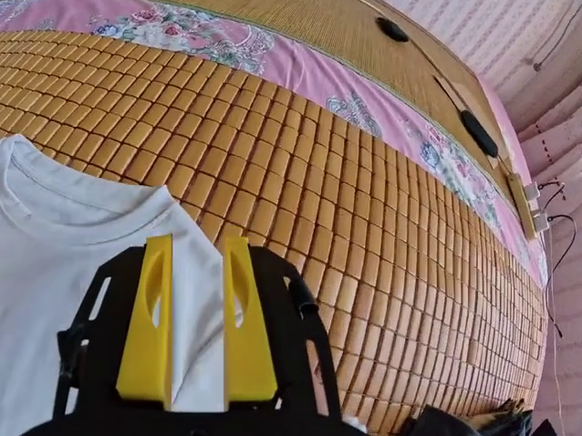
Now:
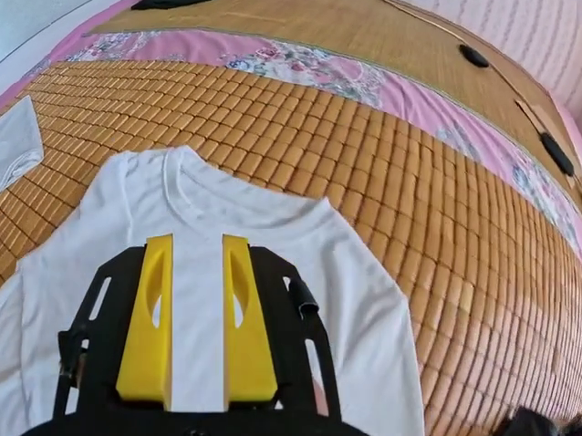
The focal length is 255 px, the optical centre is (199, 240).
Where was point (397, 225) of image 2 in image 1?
[256, 214]
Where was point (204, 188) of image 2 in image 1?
[36, 182]
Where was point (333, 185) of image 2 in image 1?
[180, 168]
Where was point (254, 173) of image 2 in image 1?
[91, 159]
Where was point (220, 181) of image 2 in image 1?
[52, 172]
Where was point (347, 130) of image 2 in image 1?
[210, 101]
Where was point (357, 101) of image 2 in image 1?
[232, 67]
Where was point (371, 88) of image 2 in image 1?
[255, 53]
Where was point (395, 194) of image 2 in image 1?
[258, 176]
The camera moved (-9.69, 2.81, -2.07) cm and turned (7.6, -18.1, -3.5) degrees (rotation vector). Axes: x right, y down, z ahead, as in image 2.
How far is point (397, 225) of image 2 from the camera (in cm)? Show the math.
Match in image 1: (256, 214)
Lens distortion: too large to triangulate
Estimated depth ~ 24.9 cm
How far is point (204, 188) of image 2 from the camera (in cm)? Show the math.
Match in image 1: (36, 182)
Lens distortion: too large to triangulate
Estimated depth ~ 31.5 cm
